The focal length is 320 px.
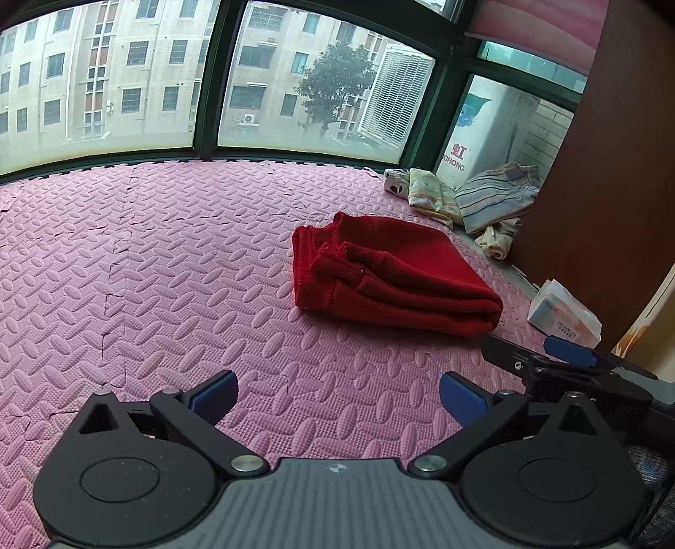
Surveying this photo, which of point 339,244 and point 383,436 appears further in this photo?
point 339,244

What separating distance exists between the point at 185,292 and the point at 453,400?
280mm

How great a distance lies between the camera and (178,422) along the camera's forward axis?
0.240 feet

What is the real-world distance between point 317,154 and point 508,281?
579mm

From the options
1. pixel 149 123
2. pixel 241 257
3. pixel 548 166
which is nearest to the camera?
pixel 241 257

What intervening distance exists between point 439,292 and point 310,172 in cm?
48.9

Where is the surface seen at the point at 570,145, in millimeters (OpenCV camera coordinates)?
(434, -285, 417)

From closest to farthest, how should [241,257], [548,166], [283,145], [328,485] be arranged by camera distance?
1. [328,485]
2. [241,257]
3. [283,145]
4. [548,166]

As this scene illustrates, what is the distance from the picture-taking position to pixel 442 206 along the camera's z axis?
65.5 centimetres

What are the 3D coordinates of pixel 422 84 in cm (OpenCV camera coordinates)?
(24.9, -63.7, 75.6)

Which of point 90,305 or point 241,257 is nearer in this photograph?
point 90,305

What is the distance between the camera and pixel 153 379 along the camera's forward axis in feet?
0.707

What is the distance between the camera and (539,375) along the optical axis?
5.77 inches

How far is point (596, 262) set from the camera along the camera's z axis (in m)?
0.420

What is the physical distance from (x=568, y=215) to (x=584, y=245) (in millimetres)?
64

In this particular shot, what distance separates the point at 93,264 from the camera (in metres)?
0.288

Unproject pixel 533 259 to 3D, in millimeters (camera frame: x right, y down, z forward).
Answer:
(390, -76, 542)

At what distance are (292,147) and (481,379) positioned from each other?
0.711m

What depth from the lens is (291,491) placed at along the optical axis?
0.052 metres

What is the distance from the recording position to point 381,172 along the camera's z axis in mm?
860

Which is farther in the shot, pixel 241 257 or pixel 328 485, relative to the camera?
pixel 241 257

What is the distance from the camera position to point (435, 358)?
319 mm

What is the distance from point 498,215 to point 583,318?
312 mm
